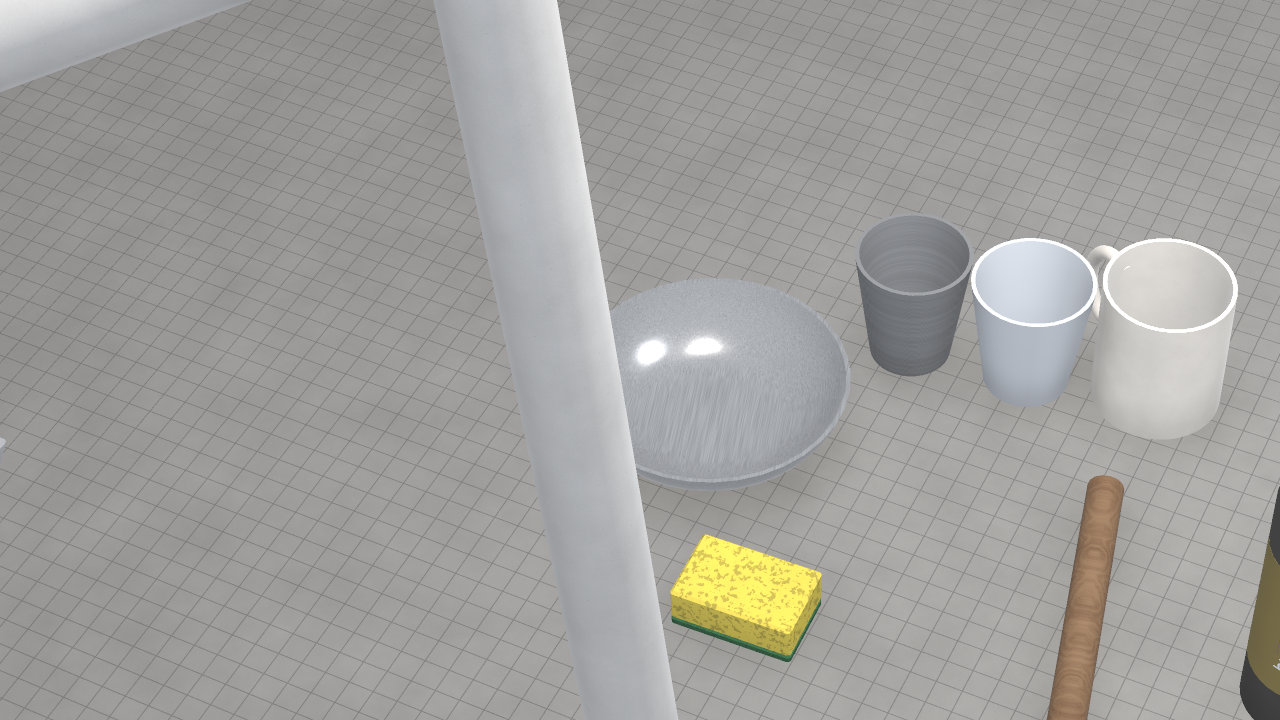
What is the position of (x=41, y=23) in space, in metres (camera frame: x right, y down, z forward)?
(-0.244, -0.137, 1.126)

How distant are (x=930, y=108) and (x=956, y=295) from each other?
297mm

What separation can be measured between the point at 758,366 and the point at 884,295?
0.390 feet

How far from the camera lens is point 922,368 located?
6.468ft

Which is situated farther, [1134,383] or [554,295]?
[1134,383]

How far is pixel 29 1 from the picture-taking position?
3.694 feet

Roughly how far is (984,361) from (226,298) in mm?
564

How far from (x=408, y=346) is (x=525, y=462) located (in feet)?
0.478

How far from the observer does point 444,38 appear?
3.655ft

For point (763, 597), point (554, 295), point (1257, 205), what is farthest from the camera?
point (1257, 205)

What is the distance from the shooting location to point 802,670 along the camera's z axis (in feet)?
5.914

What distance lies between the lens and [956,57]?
221.5 centimetres

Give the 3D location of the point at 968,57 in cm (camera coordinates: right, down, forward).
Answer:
(26.3, -24.2, 221.4)

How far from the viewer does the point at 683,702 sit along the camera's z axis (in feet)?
5.869

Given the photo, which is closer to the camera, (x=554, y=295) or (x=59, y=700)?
(x=554, y=295)

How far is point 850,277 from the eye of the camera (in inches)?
80.66

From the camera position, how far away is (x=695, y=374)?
1.981 metres
